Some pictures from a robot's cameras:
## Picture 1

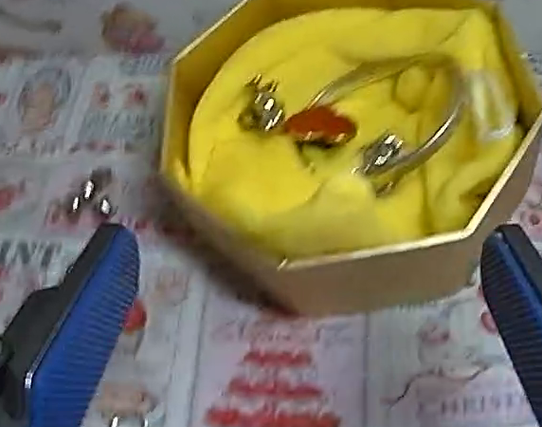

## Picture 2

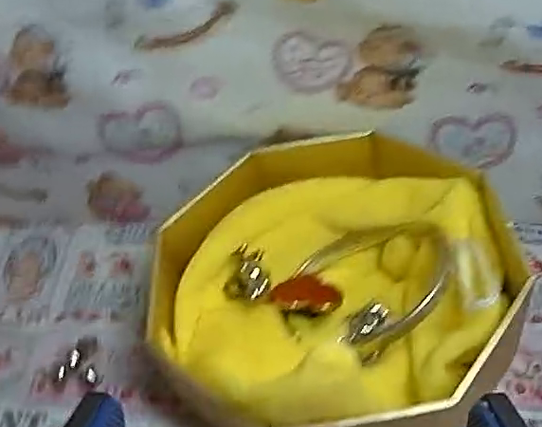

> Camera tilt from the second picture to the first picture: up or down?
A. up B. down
B.
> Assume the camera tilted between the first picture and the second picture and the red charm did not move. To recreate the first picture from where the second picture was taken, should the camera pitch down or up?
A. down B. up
A.
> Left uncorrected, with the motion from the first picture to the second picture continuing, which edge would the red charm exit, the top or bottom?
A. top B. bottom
B.
